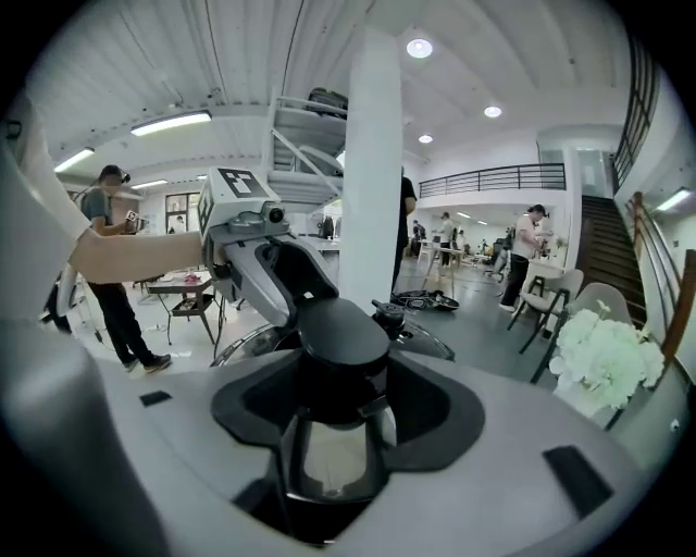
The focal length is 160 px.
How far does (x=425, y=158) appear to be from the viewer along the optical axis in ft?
19.163

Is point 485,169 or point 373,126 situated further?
point 485,169

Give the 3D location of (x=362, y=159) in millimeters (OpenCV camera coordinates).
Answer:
(73, -546, 700)

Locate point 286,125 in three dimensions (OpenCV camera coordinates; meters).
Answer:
(-0.414, -1.000, 0.858)

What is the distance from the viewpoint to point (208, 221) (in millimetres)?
132

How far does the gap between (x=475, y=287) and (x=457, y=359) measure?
2548 mm

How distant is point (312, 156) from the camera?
913mm

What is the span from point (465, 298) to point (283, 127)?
3.091 metres

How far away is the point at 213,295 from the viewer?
1611 mm

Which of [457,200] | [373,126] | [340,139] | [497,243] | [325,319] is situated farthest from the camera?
[457,200]

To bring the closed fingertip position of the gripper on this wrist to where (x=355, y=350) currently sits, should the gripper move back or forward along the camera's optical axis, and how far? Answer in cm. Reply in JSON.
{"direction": "back", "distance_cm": 2.0}

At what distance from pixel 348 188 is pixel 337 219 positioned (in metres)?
5.409

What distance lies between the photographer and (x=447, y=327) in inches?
59.34

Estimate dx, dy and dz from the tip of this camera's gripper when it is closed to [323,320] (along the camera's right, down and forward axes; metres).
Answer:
(-0.009, -0.020, 0.003)

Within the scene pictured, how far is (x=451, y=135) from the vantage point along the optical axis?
4.217 m

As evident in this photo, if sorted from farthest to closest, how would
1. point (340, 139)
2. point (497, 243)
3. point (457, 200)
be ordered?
point (457, 200), point (497, 243), point (340, 139)

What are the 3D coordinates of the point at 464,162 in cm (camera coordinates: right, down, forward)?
(427.8, -400.6, 456.2)

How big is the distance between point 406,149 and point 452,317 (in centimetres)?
675.0

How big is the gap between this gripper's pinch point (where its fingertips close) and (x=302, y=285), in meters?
0.113

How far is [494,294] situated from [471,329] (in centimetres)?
183.2

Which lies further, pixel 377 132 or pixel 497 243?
pixel 497 243

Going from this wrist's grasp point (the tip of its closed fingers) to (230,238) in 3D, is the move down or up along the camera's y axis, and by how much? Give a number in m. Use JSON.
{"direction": "up", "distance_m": 0.086}

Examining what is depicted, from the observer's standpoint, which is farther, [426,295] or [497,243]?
[497,243]

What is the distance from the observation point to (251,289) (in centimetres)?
12.6

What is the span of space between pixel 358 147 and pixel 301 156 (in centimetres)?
31.5

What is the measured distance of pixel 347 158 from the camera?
0.801 m

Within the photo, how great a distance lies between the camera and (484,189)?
4.235m
